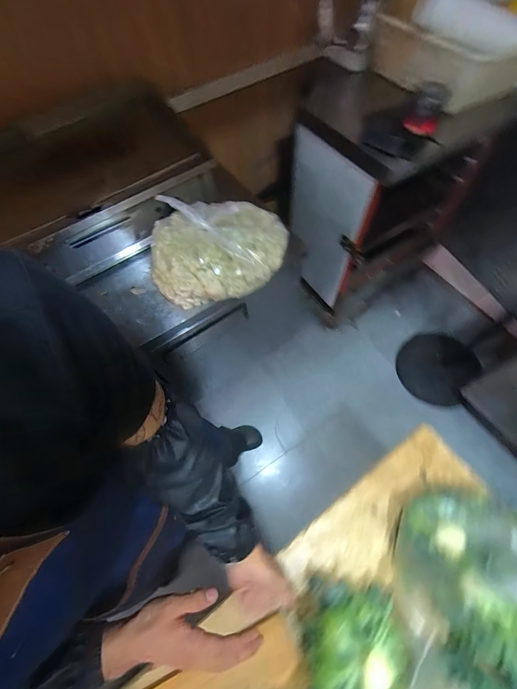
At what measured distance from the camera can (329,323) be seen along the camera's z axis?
5.838 feet

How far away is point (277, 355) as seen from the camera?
4.923 feet

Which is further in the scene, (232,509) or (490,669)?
(490,669)

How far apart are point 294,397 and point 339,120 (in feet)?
4.517

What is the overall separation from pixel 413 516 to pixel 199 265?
0.738 meters

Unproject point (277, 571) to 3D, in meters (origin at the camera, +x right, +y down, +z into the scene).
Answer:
(0.030, 0.352, 0.448)

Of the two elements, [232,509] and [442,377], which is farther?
[442,377]

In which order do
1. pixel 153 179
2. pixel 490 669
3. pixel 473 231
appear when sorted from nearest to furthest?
pixel 490 669, pixel 153 179, pixel 473 231

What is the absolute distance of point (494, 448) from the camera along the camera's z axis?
4.434 feet

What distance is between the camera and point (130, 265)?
959mm

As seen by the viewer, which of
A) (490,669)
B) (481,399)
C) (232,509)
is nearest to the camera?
(232,509)

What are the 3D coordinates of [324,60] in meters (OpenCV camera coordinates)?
(0.262, -1.127, 1.149)

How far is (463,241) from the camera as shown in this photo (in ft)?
4.603

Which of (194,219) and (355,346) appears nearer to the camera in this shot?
(194,219)

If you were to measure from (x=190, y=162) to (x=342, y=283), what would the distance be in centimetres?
97.2

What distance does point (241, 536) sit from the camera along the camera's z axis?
430 millimetres

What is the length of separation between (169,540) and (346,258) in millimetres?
1315

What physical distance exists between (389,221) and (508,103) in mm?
456

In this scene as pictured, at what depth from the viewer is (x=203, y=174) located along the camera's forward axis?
0.838 m

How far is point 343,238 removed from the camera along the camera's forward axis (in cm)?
133.6

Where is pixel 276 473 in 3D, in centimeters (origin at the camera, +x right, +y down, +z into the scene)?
(8.3, 61.5, 137.5)

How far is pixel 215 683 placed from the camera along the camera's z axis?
0.534 metres

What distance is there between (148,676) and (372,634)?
0.435 m
